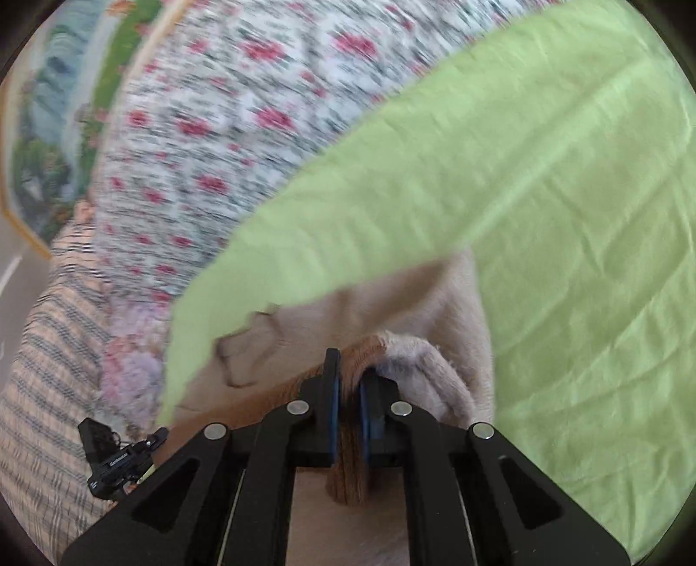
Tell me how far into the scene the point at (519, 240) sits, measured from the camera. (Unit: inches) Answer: The point at (519, 240) sits about 5.3 in away.
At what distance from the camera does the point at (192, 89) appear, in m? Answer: That's 0.245 m.
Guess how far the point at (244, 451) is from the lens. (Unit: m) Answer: The camera is 0.064 m from the point at (244, 451).
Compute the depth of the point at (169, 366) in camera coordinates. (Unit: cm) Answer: About 51.3 cm.
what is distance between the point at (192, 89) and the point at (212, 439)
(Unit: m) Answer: Somewhere around 0.400 m.
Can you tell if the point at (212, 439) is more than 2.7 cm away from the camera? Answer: Yes
